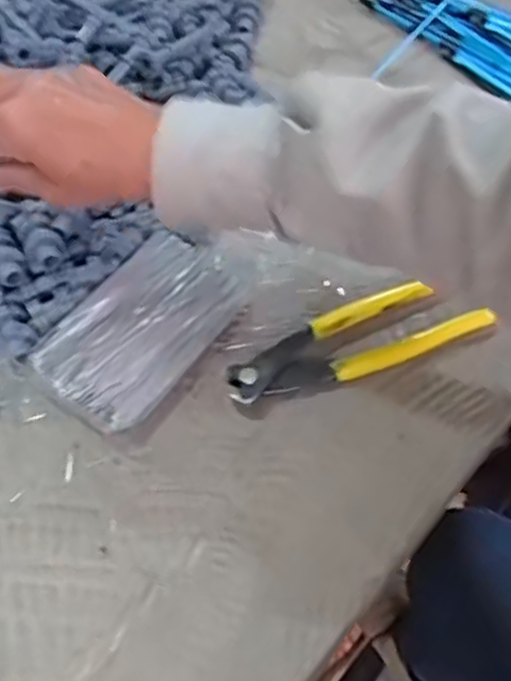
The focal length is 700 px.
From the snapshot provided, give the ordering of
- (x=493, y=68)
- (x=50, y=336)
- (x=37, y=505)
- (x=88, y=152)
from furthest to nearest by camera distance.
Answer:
(x=493, y=68) → (x=50, y=336) → (x=37, y=505) → (x=88, y=152)

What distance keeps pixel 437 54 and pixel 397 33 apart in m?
0.048

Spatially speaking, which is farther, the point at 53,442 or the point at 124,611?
the point at 53,442

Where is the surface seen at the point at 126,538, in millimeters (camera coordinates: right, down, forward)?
(-67, 103, 370)

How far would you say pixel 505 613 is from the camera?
1.718 feet

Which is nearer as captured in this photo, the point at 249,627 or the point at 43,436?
the point at 249,627

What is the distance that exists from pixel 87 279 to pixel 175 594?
0.205 meters

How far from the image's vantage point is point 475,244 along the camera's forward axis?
300 millimetres

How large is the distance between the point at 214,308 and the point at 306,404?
9.2 centimetres

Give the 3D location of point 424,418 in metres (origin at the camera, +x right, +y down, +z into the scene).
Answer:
(0.095, 0.044, 0.393)

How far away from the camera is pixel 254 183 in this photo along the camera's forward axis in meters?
0.339

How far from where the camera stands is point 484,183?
290 millimetres

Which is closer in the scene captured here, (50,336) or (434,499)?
(434,499)

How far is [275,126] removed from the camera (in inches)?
12.98

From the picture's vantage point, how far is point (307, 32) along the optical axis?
62.9 cm

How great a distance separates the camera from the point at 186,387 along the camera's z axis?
0.423 meters

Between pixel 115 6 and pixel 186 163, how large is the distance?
0.327 m

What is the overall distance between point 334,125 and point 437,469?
19.0 cm

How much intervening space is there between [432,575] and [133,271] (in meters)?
0.334

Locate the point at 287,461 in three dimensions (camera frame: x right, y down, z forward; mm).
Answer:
(18, 66, 385)

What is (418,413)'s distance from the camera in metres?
0.395

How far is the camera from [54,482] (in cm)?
39.1

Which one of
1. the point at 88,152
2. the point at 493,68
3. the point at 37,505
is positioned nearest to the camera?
the point at 88,152
